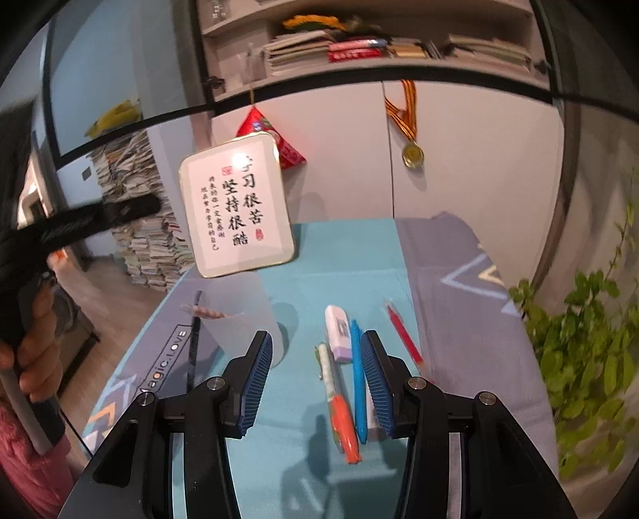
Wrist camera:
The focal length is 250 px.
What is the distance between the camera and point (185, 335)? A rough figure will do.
Somewhere near 32 centimetres.
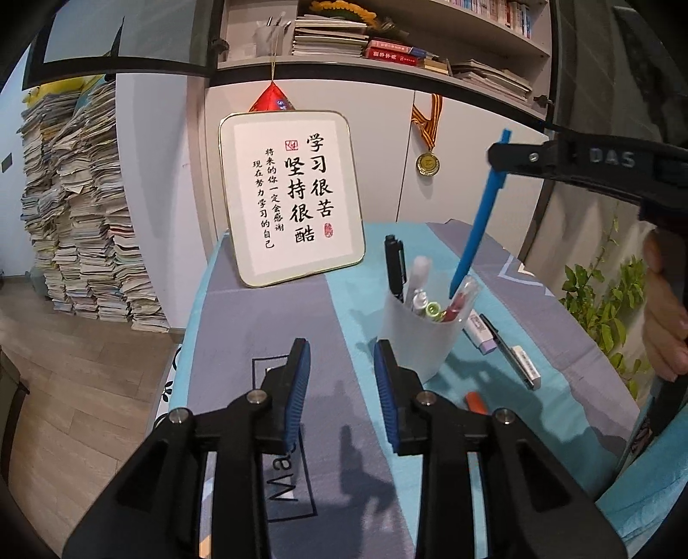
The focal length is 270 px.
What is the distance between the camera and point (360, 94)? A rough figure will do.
Somewhere near 51 centimetres.
